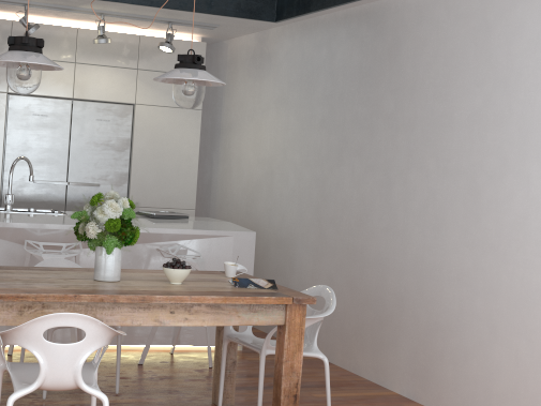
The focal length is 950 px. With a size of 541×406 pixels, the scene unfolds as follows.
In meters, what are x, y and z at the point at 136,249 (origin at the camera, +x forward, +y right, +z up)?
(6.53, -0.92, -0.32)

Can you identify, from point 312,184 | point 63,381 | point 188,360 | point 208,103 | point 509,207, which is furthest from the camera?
point 208,103

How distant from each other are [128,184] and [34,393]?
3404 millimetres

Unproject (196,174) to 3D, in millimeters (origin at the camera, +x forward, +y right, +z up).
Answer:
(8650, -676, 265)

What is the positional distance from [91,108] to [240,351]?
2.67 m

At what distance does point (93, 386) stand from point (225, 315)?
2.51 feet

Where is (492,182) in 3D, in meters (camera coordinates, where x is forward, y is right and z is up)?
(5.23, 1.20, 0.11)

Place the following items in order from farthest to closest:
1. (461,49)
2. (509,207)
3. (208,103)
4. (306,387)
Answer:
1. (208,103)
2. (306,387)
3. (461,49)
4. (509,207)

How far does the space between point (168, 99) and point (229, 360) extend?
146 inches

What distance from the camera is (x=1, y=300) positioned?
3965mm

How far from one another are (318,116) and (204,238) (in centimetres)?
129

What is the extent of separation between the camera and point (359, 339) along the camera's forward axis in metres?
6.43

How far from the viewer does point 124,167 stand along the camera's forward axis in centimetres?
837

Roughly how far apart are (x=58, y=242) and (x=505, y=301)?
291cm

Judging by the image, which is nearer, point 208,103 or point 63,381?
point 63,381

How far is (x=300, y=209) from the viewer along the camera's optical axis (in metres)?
7.30

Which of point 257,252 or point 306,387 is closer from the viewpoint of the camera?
point 306,387

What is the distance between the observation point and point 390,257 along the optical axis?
6120mm

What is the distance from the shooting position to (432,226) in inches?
225

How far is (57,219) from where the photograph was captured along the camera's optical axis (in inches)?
255

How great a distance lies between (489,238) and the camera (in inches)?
206

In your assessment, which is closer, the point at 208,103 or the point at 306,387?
the point at 306,387

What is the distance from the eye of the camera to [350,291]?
258 inches
